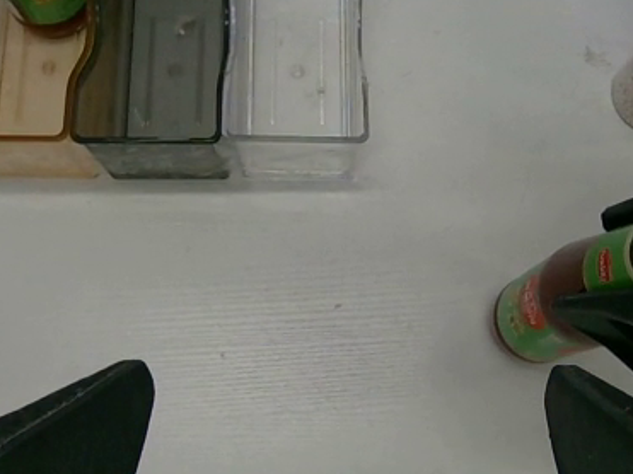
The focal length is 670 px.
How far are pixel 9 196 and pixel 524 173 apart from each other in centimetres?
32.5

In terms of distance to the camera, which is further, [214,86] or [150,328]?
[214,86]

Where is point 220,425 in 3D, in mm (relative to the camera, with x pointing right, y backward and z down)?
(-55, -385, 110)

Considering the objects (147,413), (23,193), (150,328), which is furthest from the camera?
(23,193)

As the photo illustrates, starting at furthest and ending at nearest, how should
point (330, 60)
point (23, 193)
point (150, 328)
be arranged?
point (330, 60), point (23, 193), point (150, 328)

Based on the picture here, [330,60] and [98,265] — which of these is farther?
[330,60]

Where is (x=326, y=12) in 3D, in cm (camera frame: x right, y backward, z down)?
(0.8, -46.8, -15.1)

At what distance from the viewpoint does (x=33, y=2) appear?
0.422 meters

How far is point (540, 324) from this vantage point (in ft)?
1.061

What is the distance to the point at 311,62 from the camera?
45.7 cm

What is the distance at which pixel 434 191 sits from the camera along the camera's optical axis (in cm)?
42.9

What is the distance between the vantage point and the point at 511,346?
384 mm

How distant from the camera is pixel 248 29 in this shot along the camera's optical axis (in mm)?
463

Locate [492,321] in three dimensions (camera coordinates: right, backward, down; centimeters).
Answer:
(10.9, -40.2, 5.2)

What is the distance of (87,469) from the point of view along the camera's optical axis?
0.118 meters

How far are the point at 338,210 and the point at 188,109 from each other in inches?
4.62

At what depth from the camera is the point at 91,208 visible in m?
0.426

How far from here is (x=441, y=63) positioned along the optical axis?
1.501 feet

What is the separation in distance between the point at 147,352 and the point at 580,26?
364mm

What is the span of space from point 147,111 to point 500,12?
249 mm

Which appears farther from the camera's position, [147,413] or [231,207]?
[231,207]

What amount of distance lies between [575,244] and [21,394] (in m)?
0.316

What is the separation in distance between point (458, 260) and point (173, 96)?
21.1 cm
